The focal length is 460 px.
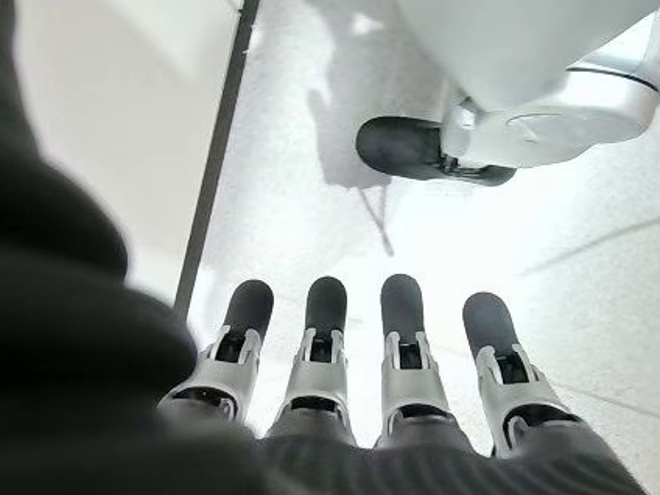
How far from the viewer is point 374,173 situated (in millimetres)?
533

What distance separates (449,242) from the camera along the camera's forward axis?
521 millimetres

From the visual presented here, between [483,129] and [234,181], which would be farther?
[234,181]

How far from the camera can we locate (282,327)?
54.6 cm

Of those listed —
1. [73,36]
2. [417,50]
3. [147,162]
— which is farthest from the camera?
[417,50]

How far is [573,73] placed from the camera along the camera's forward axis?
0.795 ft

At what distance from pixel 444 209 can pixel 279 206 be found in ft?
0.618

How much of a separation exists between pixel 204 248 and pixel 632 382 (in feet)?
1.636

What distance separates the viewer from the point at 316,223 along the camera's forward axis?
54.4 cm

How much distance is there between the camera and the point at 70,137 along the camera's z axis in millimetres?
316

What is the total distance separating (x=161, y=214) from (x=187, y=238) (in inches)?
2.67

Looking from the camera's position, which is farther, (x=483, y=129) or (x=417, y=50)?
(x=417, y=50)

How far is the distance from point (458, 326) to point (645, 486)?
10.58 inches

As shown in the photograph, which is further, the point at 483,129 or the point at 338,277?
the point at 338,277

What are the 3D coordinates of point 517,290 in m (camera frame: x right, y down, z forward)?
(0.205, 0.047, 0.508)

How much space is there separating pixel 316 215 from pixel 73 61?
29.4 centimetres

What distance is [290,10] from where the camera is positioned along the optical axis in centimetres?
54.3

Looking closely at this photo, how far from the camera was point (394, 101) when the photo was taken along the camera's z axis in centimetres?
52.7

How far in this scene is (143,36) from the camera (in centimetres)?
35.4

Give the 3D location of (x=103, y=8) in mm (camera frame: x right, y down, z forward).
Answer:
(-145, -152, 312)

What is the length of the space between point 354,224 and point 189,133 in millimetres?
202

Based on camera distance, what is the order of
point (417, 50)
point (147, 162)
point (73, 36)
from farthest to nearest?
point (417, 50), point (147, 162), point (73, 36)

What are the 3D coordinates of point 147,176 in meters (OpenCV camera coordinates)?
(-0.158, -0.060, 0.405)
